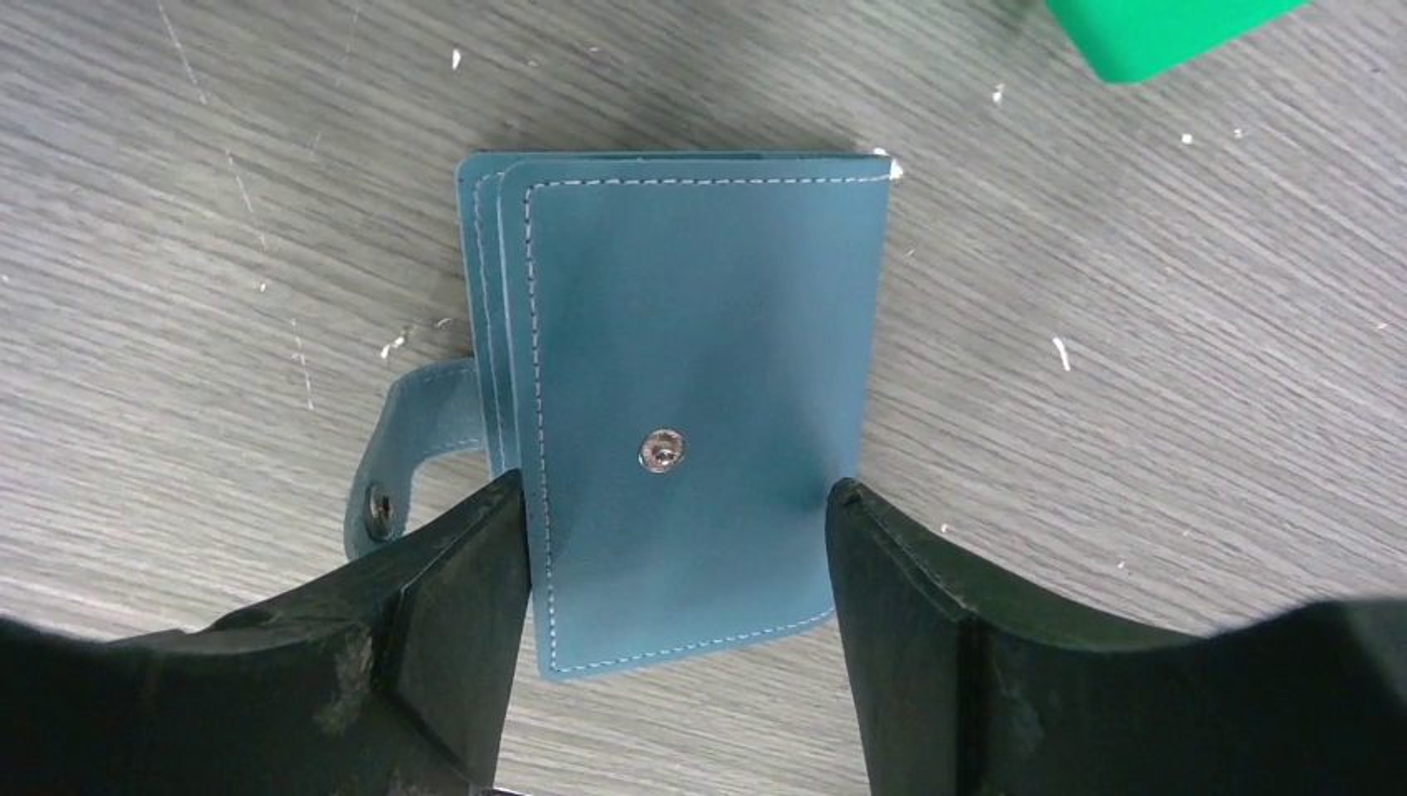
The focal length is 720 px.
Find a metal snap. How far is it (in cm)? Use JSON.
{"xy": [661, 448], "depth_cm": 13.2}
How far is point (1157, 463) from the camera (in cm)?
18.4
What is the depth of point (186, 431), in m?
0.15
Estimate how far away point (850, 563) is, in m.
0.13
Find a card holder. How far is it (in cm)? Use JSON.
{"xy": [671, 272], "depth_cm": 11.9}
